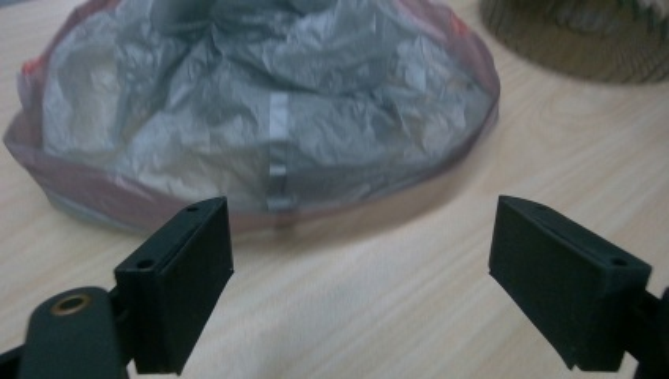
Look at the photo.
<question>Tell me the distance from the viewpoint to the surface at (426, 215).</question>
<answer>7.1 in.</answer>
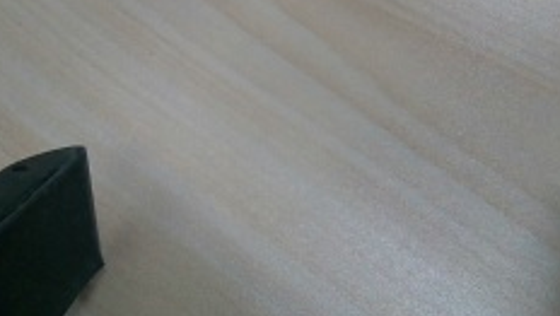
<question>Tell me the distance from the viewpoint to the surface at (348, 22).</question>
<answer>4.7 in.</answer>
